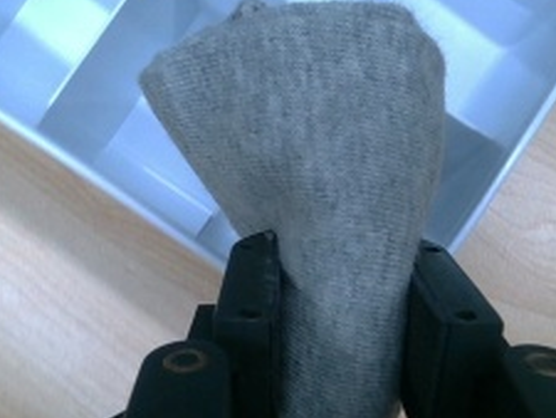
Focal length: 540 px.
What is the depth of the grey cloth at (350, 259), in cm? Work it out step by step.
Physical size ≈ 6.7 cm
Edge pixels: (272, 9), (397, 408)
Apparent size = √((397 − 272)² + (408 − 9)²) = 418 px
Depth = focal length × physical size / apparent size = 540 × 6.7 / 418 = 8.7 cm
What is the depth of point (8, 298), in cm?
22.0
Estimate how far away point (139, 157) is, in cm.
21.9
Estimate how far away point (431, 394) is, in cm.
7.8
